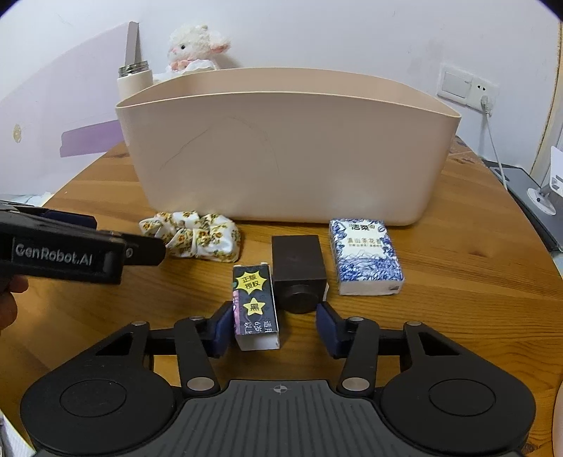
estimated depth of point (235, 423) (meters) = 0.045
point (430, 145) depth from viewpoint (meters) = 0.161
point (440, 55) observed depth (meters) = 0.407
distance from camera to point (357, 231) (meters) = 0.197
